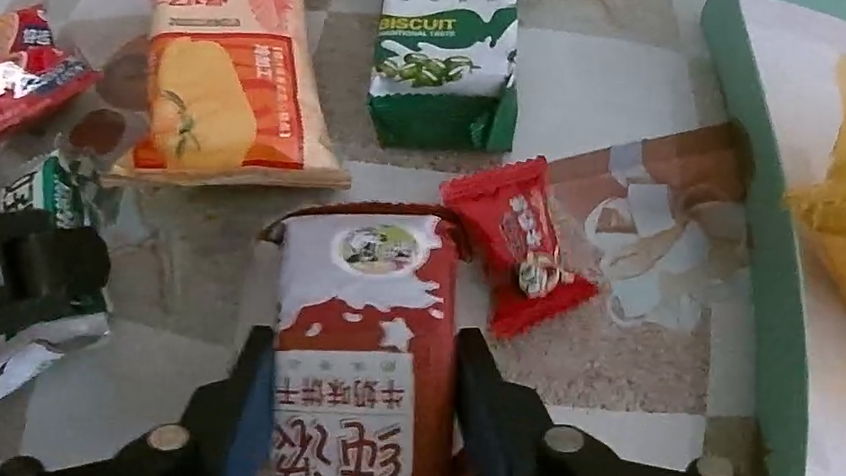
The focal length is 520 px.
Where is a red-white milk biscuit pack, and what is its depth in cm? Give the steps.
Location: (364, 352)
Edge pixels: (276, 351), (455, 352)
Size in pixels = √((455 - 276)² + (352 - 351)²) = 179 px
True size ≈ 3.8 cm
Depth = focal length × true size / size in pixels = 520 × 3.8 / 179 = 11.0 cm
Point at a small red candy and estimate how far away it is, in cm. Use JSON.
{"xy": [529, 259], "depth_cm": 12.1}
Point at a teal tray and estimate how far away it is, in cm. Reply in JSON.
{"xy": [762, 148], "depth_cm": 11.5}
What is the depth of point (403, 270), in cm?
11.3
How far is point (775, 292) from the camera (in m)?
0.105
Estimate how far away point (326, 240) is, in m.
0.118
